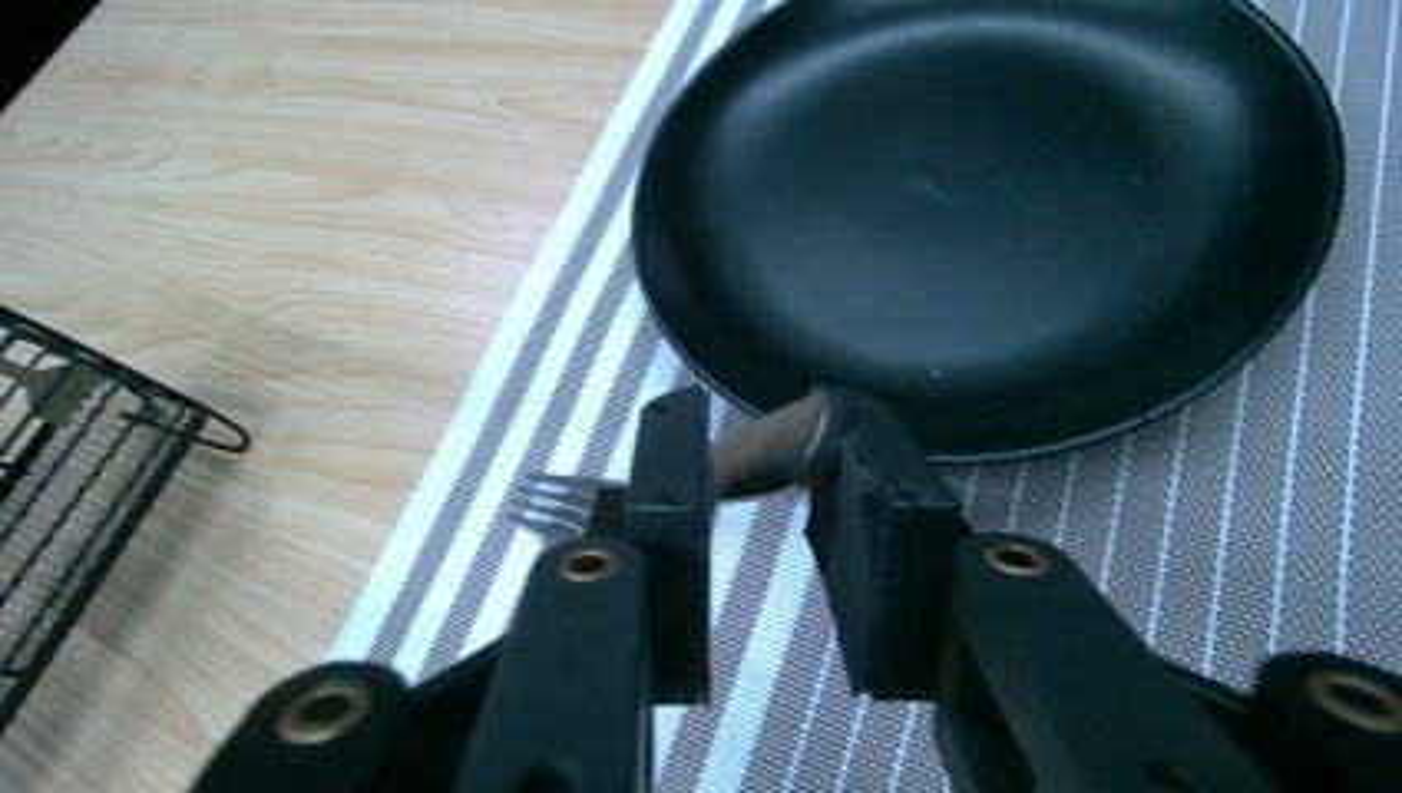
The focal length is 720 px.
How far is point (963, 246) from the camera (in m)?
0.243
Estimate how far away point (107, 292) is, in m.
0.378
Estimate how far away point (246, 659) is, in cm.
25.8
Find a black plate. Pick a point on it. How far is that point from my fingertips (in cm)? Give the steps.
Where the fingertips would meet: at (756, 451), depth ≈ 11.2 cm
Black plate: at (987, 213), depth ≈ 24.6 cm
Forward = object depth - fingertip depth = 24.6 - 11.2 = 13.4 cm
Right of the fingertips ≈ 9.0 cm
Down from the fingertips ≈ -7.2 cm
Distance = √(forward² + right² + down²) = √(13.4² + 9.0² + (-7.2)²) = 17.7 cm
